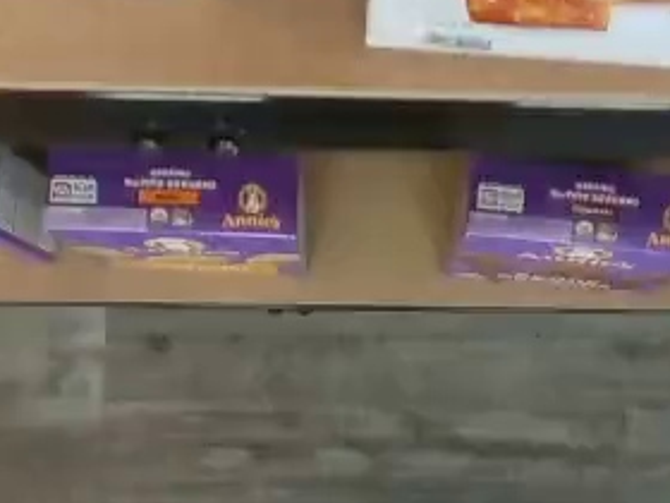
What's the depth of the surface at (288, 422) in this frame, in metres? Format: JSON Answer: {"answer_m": 1.034}
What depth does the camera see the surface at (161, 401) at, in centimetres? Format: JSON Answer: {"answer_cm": 103.7}
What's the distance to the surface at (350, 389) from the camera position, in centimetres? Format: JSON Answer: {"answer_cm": 103.6}
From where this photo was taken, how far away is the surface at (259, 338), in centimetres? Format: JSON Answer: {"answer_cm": 104.1}
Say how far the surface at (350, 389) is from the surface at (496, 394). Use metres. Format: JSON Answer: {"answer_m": 0.105}
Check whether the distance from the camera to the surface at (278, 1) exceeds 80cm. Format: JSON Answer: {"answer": false}
